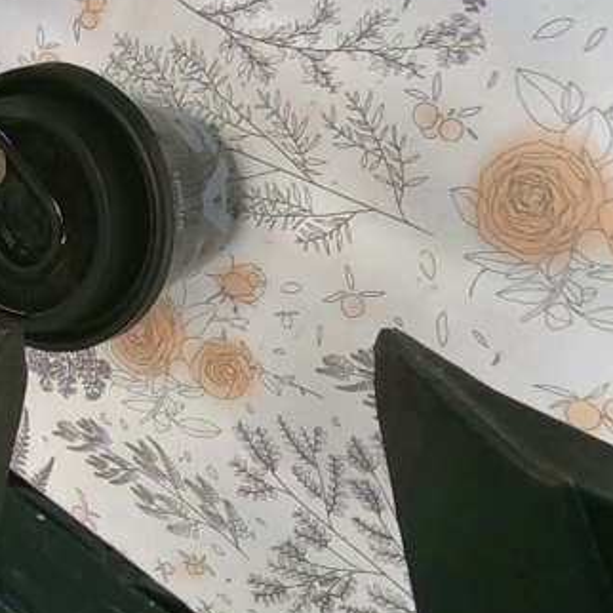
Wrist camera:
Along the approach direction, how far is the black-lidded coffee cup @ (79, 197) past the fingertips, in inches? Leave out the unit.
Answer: 3
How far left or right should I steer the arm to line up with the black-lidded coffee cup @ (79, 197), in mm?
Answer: left 35
